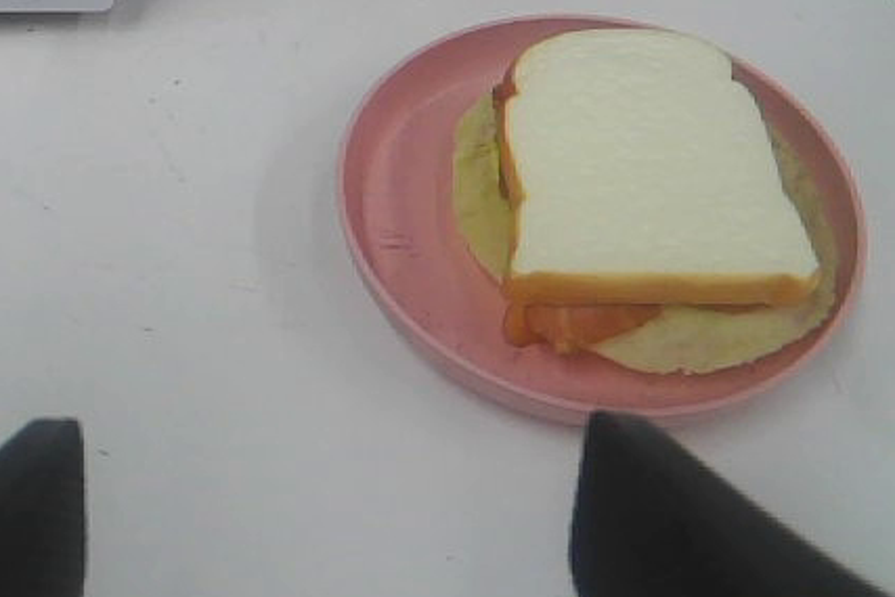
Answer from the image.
Horizontally, the sandwich seen at [642, 185] is offset from the gripper to the right.
The distance from the fingertips to the round pink plate seen at [397, 208] is 34 cm.
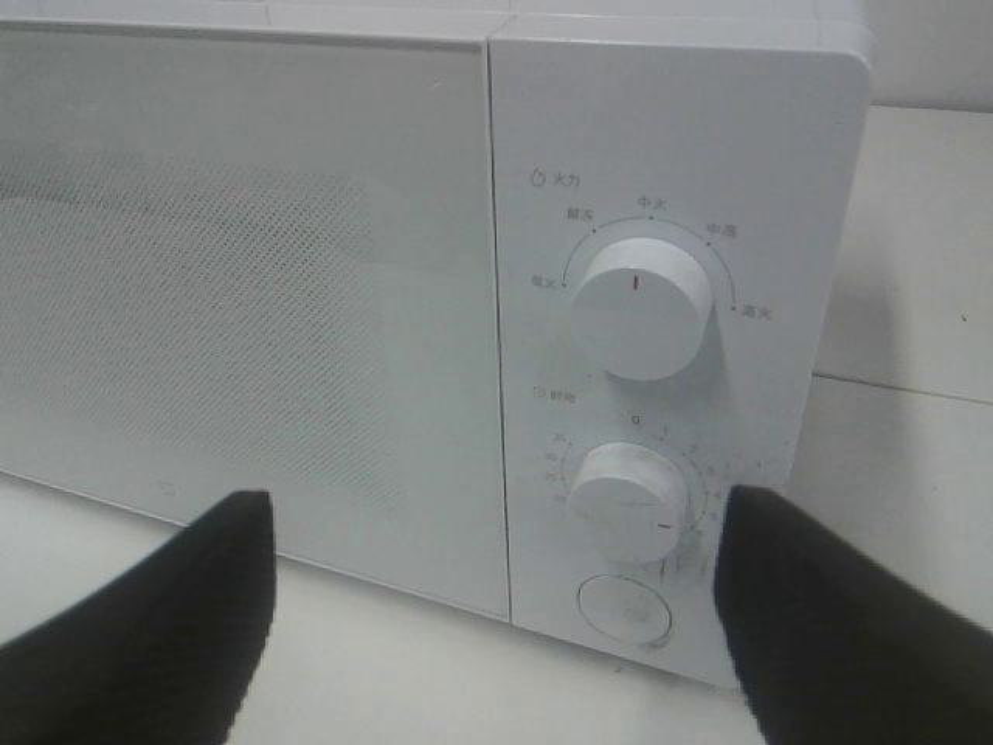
Horizontally, the round button is offset from the gripper to the right.
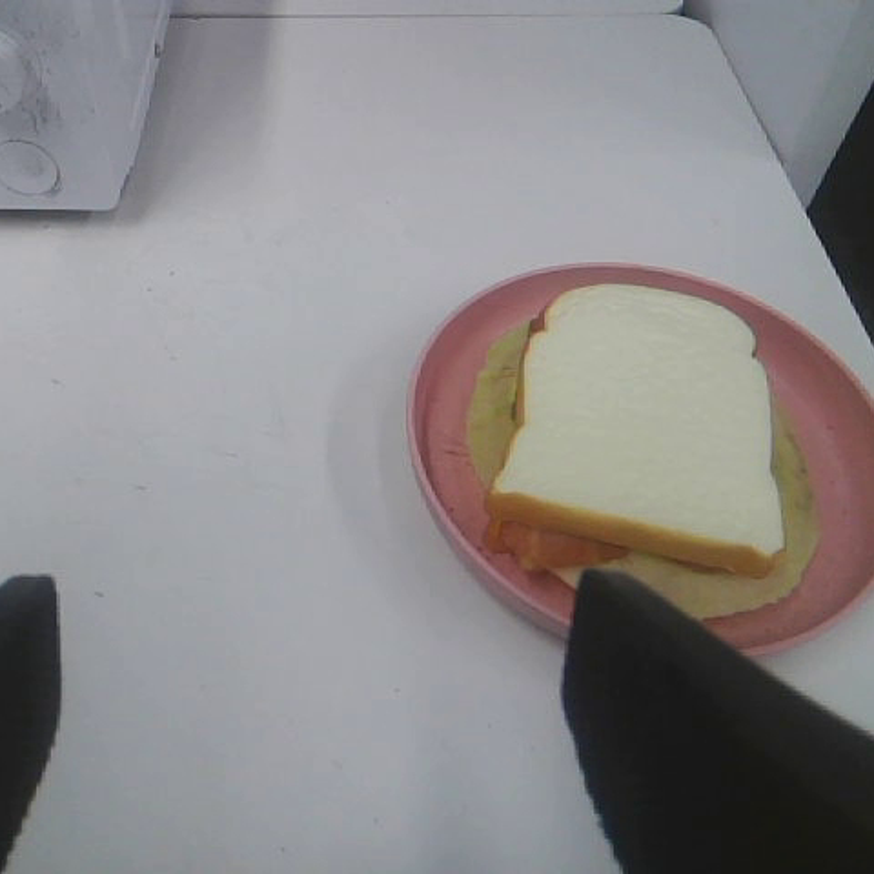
Horizontally, the sandwich seen at [645, 432] is offset from the gripper to the right.
